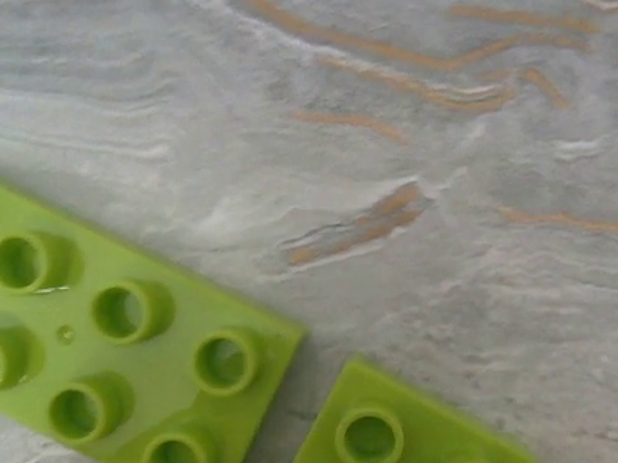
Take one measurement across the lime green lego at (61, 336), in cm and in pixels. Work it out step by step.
Actual size ≈ 3.1 cm
Edge pixels: (20, 421), (110, 237)
Apparent size = √((110 − 20)² + (421 − 237)²) = 205 px
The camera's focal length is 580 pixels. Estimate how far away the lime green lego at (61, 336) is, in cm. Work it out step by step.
Depth = focal length × actual size / apparent size = 580 × 3.1 / 205 = 8.8 cm
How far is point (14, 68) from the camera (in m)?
0.09
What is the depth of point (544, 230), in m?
0.09
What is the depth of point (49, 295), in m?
0.08
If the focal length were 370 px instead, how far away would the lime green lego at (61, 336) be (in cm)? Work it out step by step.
Depth = focal length × actual size / apparent size = 370 × 3.1 / 205 = 5.6 cm
